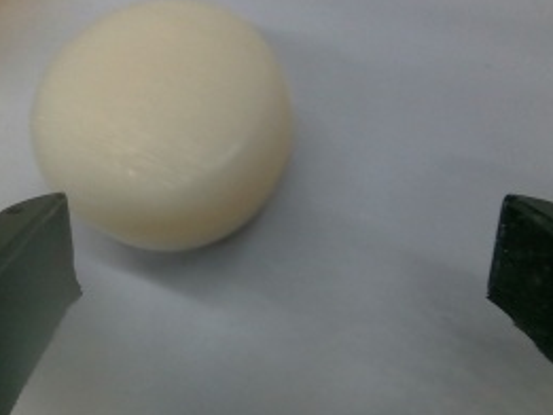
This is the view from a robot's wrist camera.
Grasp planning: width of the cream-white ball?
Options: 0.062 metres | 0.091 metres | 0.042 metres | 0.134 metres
0.062 metres
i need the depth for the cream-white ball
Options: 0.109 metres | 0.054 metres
0.109 metres
